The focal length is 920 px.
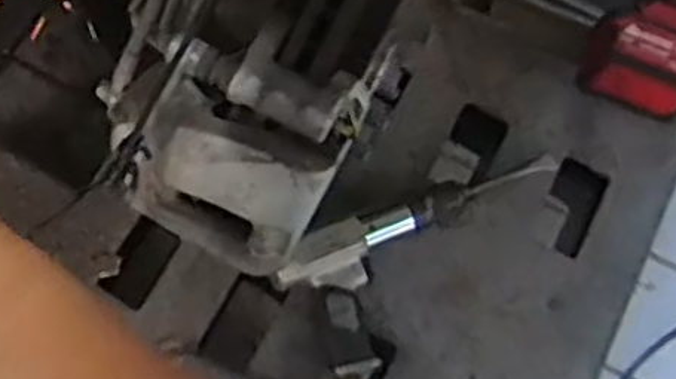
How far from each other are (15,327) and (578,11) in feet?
3.28

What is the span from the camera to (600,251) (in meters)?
1.10

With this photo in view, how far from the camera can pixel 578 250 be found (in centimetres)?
111.0

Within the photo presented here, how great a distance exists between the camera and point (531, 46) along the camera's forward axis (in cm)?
112.7

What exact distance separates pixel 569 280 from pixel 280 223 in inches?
22.96

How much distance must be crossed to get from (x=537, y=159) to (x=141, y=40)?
25.52 inches

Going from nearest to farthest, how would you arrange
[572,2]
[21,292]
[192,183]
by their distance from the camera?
[21,292] < [192,183] < [572,2]

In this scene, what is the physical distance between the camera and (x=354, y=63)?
0.59 m

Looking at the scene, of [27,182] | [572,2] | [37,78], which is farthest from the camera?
[37,78]

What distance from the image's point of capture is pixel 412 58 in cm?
111.4

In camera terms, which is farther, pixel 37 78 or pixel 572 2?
pixel 37 78

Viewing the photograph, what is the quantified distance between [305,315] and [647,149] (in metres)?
0.45

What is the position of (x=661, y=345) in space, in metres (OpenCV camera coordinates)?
(0.556, 0.264, 1.726)

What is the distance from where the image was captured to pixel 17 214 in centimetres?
95.1

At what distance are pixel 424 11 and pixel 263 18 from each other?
59.0 centimetres

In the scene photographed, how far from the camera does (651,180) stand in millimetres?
1126

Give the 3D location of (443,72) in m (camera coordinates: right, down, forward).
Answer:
(0.123, -0.141, 1.106)

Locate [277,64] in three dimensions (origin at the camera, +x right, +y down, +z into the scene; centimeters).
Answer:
(-3.5, -7.1, 52.0)

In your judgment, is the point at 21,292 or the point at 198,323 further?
the point at 198,323

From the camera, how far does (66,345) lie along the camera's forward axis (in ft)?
0.99

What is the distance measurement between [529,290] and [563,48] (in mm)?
303

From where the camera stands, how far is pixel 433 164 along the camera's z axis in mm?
1131
